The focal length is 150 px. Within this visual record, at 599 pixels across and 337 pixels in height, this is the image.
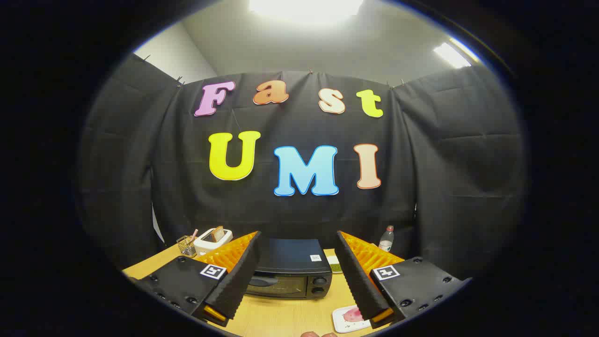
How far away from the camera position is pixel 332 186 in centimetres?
80.6

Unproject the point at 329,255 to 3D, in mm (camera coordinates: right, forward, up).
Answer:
(130, 649, -498)

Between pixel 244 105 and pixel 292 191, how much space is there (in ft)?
2.154

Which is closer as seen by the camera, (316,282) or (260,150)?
(316,282)

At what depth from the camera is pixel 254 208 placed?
29.16 inches

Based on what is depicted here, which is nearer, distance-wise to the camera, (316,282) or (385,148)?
(316,282)

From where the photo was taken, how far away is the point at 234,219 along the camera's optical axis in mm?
716

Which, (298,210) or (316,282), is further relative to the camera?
(298,210)

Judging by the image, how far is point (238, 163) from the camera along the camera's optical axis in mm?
753

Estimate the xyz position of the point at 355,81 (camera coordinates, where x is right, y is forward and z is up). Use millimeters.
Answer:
(402, 924, 795)

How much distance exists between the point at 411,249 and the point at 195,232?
1291 mm

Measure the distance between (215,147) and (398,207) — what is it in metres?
1.178

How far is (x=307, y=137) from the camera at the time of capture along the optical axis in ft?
2.690

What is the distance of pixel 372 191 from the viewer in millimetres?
835

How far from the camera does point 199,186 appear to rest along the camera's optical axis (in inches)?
27.65

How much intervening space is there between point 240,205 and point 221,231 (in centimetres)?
22.0

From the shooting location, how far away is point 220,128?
754 mm
